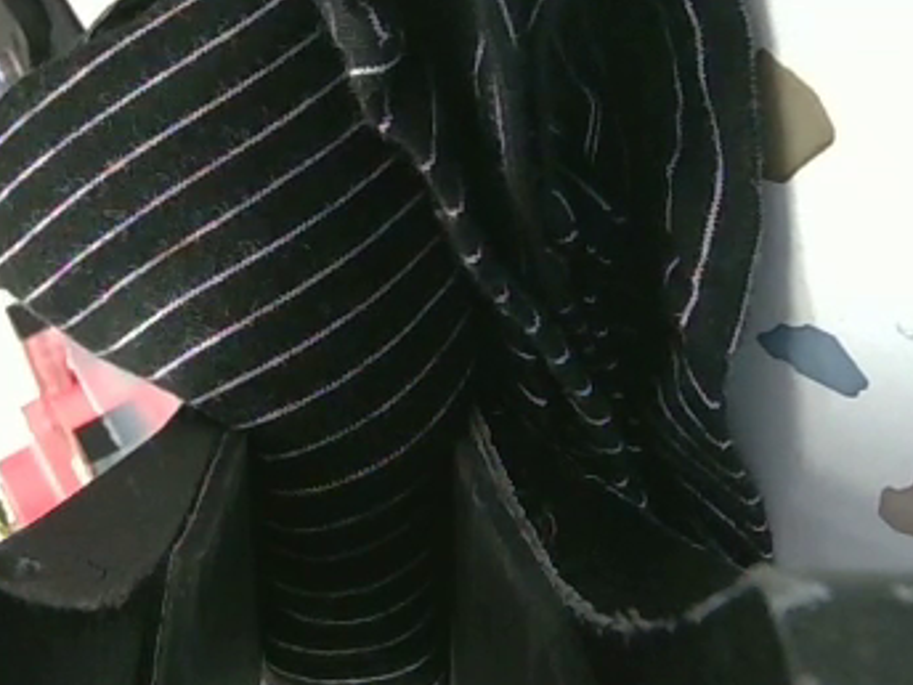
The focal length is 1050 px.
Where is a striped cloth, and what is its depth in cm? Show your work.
Location: (396, 168)
Opposite edges: (198, 408), (746, 33)
Size in the image = √((746 - 198)² + (408 - 33)²) = 664 px
Real size ≈ 6.2 cm
Distance from the camera = focal length × real size / size in the image = 1050 × 6.2 / 664 = 9.8 cm
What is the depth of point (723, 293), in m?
0.10
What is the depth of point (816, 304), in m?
0.09
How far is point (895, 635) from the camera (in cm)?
3.2
